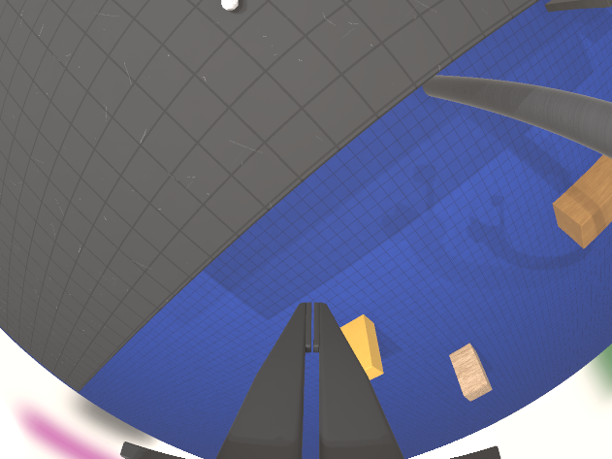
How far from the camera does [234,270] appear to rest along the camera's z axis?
1.454 metres

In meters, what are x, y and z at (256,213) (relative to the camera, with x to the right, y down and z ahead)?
(-0.044, -0.014, 0.254)

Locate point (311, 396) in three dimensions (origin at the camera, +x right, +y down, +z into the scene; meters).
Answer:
(0.047, 1.342, 2.086)

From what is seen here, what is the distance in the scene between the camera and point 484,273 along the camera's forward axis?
56.88 inches

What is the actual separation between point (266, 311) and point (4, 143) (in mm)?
1509

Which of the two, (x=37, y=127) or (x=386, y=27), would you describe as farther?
(x=37, y=127)

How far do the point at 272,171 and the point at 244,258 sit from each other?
1.228m

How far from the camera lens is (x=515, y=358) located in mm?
1924

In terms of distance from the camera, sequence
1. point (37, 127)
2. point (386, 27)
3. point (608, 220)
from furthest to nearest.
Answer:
point (608, 220) → point (37, 127) → point (386, 27)

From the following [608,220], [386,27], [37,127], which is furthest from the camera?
[608,220]

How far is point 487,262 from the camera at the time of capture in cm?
140.8

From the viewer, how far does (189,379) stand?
204.9 centimetres

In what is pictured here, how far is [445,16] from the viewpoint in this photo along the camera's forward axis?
166 mm

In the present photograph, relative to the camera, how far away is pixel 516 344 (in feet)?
5.969

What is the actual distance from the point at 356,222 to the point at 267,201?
1.089 m

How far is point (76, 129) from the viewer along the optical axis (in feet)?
0.692

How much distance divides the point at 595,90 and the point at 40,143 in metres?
2.058

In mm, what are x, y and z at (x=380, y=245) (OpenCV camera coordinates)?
(357, 74, 1361)

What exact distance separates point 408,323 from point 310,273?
721mm

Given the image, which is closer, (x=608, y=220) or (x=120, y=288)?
(x=120, y=288)

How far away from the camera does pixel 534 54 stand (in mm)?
858

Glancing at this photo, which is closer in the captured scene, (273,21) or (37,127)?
(273,21)

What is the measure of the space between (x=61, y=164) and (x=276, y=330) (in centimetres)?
159.8
